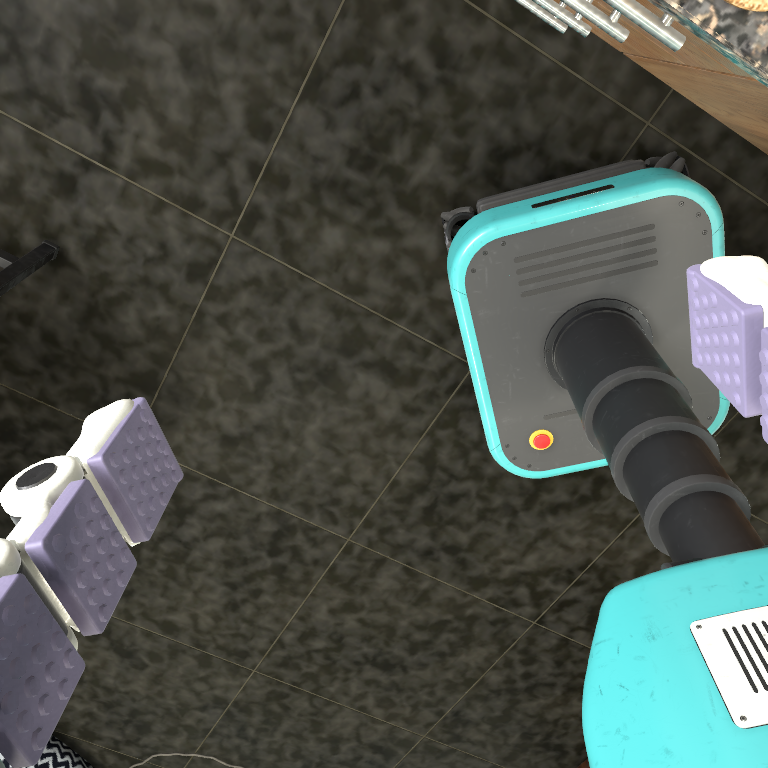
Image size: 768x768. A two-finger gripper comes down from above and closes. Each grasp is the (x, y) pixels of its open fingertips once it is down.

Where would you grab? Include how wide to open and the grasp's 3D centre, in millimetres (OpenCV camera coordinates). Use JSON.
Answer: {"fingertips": [[527, 443], [554, 435]], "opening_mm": 56, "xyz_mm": [312, 111, 1366]}

